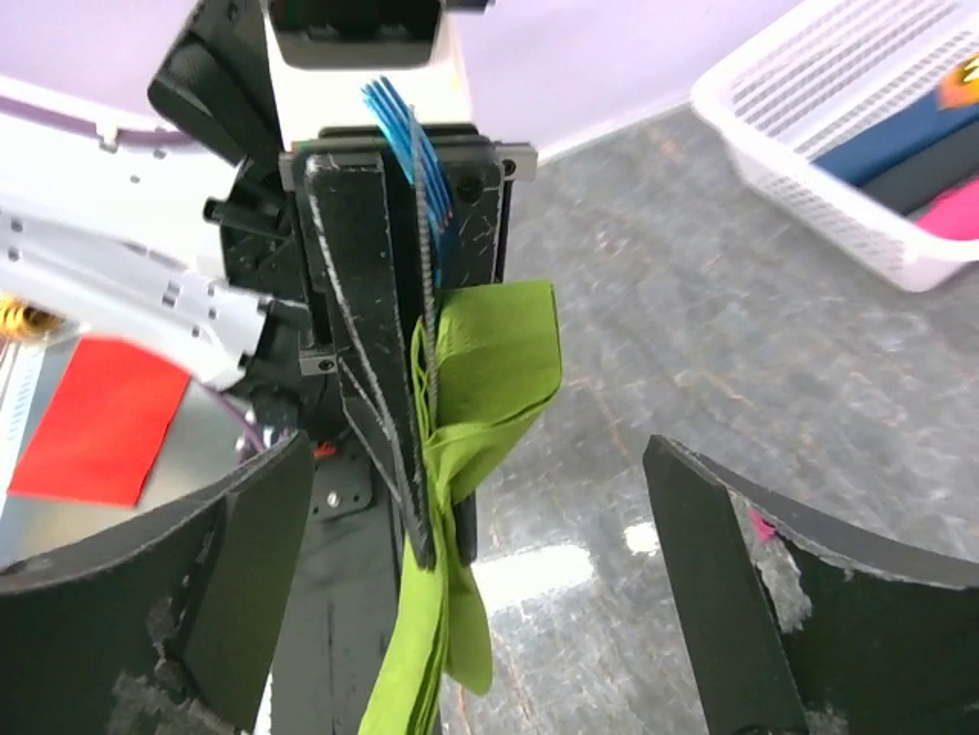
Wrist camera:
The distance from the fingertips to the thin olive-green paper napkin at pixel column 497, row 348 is 4 cm.
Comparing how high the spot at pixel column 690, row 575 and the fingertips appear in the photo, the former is lower.
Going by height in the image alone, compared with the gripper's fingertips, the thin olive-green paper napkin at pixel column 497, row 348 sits higher.
